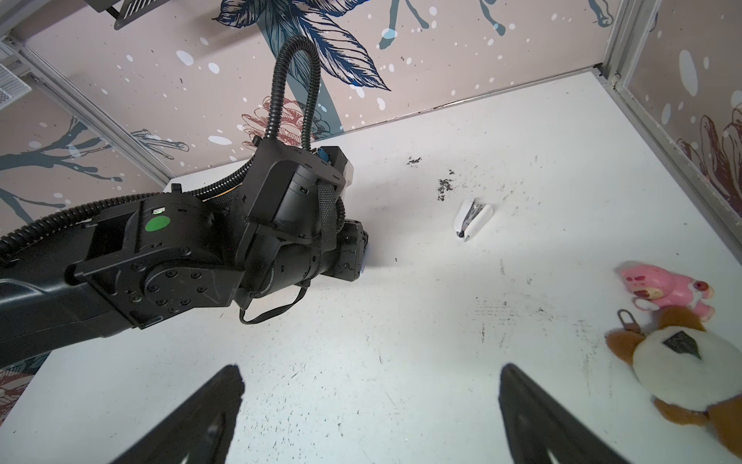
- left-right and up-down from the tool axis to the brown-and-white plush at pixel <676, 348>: 264 millimeters right, 99 millimeters down.
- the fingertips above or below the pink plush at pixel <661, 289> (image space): Below.
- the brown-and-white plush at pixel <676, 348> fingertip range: 296 millimeters.
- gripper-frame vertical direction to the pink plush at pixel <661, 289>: Down.
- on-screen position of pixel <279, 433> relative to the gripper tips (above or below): Below.
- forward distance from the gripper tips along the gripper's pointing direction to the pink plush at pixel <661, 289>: 135 millimeters.
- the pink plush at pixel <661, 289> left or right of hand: Right.
